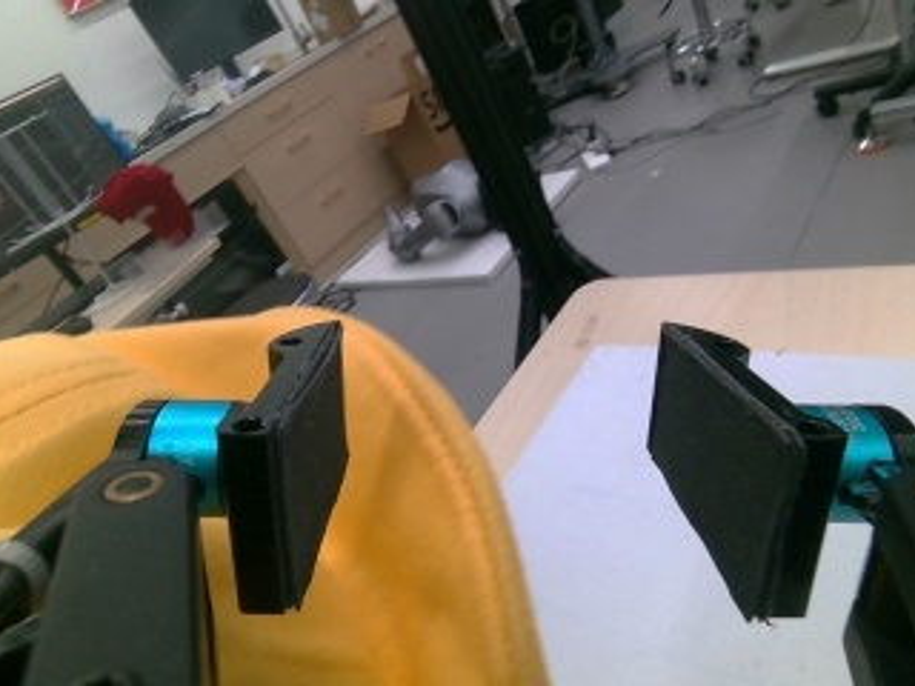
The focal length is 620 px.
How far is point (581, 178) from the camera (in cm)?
250.9
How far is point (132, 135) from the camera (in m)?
2.631
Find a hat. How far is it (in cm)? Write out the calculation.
Location: (138, 195)
Endpoints: (106, 181), (191, 215)
Size in the image = sqrt((191 - 106)^2 + (215 - 181)^2) = 92 px
True size ≈ 20.5 cm
Distance from the camera = focal length * true size / size in the image = 620 * 20.5 / 92 = 138.2 cm
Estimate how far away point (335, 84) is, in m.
2.847
